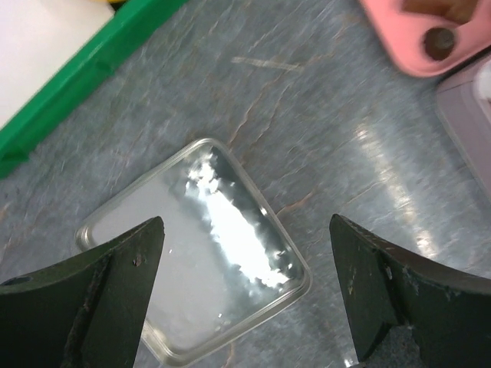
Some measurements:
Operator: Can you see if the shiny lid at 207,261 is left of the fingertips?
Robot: Yes
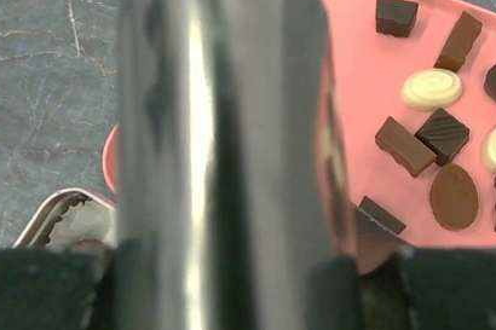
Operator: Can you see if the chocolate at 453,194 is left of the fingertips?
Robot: No
